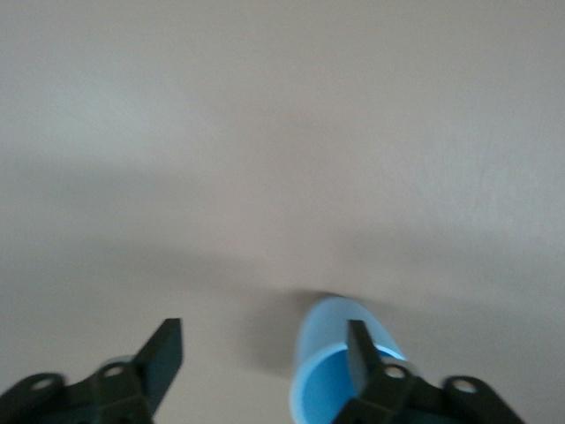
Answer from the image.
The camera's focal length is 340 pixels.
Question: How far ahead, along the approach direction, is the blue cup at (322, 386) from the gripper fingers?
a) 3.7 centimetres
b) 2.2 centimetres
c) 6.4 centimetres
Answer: c) 6.4 centimetres

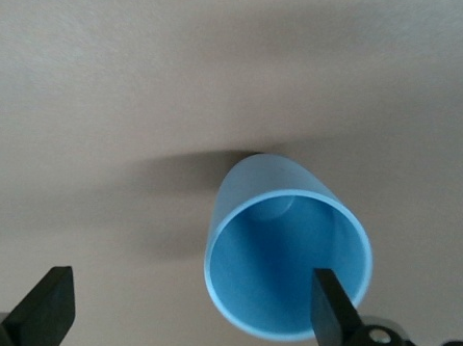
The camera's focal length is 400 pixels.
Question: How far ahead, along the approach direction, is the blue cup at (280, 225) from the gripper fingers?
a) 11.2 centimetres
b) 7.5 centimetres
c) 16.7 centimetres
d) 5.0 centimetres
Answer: a) 11.2 centimetres

